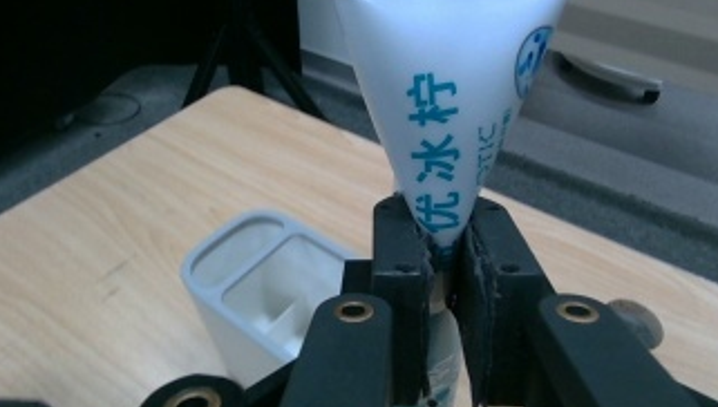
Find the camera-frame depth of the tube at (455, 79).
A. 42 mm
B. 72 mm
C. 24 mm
B. 72 mm
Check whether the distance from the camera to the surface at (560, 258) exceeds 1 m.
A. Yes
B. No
B. No
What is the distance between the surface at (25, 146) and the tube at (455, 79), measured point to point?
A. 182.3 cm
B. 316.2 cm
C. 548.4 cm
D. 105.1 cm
A. 182.3 cm
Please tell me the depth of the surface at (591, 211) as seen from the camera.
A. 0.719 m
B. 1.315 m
B. 1.315 m
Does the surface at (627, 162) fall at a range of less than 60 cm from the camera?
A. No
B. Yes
A. No
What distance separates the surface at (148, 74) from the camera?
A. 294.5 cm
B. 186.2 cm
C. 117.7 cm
B. 186.2 cm
